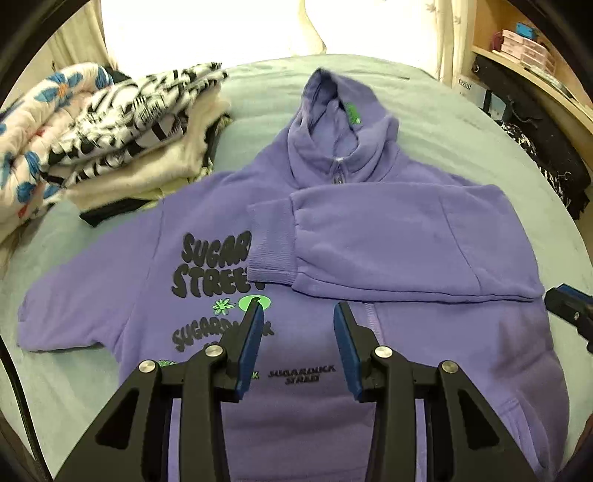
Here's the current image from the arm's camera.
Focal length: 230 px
Has the point at <185, 124> got more than 60 cm of space between it and the camera? Reply YES or NO.

NO

Has the point at <283, 424> got more than 20 cm of space between it and the camera? Reply YES or NO.

NO

Has the point at <282, 302> got more than 8 cm of space between it and the camera? Reply YES or NO.

YES

Has the point at <245, 379> got more than 4.2 cm of space between it and the camera? Reply YES or NO.

YES

Has the point at <205, 194> got more than 10 cm of space between it and the camera? Reply YES or NO.

YES

